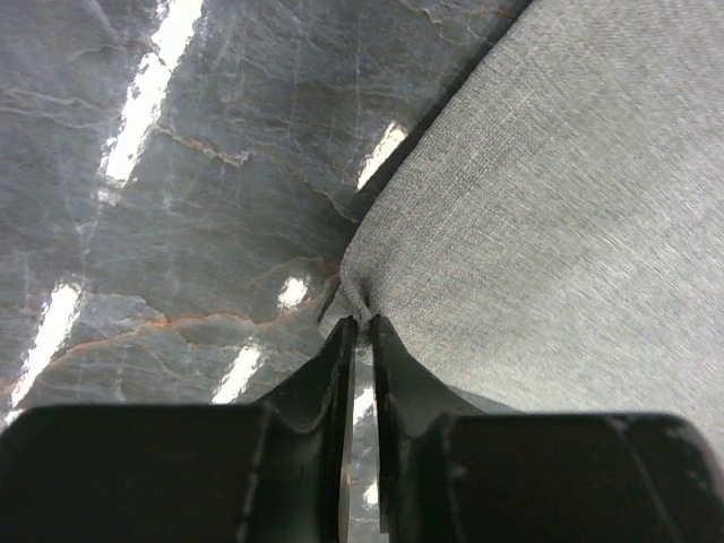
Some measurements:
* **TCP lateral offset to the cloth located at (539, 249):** 2.6 inches to the right
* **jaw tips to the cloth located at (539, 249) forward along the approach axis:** 1.2 inches
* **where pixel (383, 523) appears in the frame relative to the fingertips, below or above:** below
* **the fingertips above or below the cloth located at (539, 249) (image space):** below
